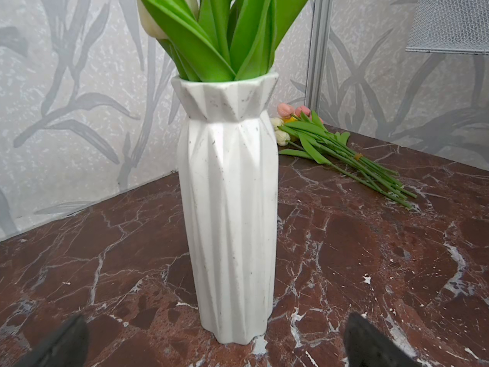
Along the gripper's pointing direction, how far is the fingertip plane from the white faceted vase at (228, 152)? The white faceted vase at (228, 152) is 8.7cm ahead.
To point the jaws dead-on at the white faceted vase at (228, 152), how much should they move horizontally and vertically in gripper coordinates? Move the gripper 1.0cm right and 3.2cm up.
